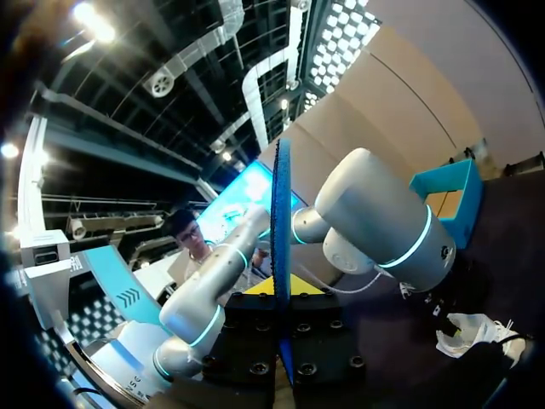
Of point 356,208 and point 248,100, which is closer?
point 356,208

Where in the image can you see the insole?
(280, 217)

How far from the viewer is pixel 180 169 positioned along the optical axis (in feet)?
17.77

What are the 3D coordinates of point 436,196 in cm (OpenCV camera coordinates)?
(73.5, -6.4, 63.7)

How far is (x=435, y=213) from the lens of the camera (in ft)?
1.92

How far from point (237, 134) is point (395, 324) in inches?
276.79

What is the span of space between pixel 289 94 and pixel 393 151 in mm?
5032

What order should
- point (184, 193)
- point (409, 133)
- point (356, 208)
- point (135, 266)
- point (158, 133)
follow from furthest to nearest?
point (184, 193) > point (135, 266) > point (158, 133) > point (409, 133) > point (356, 208)

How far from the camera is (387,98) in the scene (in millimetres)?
1624

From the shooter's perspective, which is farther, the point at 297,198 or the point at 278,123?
the point at 278,123

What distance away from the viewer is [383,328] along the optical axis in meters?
0.43

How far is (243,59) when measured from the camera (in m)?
3.55

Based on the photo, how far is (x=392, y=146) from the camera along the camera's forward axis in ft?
6.65

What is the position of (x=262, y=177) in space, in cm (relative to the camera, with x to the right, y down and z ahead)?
(-23.1, -33.8, 187.4)

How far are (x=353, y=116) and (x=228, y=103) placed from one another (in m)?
4.42

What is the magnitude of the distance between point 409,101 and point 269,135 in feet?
18.13

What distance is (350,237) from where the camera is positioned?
177mm

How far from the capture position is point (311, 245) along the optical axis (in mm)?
2019
